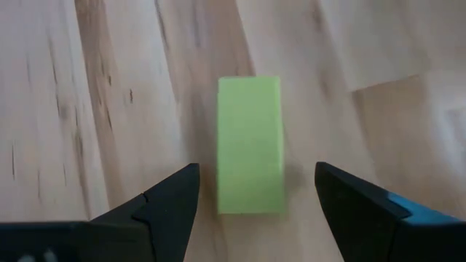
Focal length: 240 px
For alignment with the yellow-green rectangular block near (250, 145), what lateral step should the arm take (inches)? Answer in JSON. Positive means left.
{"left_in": 0.2}
Relative to the claw's center line in the wrist camera, how far up or down is the yellow-green rectangular block near (250, 145) (inches)? Answer in JSON. Count up as positive.
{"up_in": 0.5}
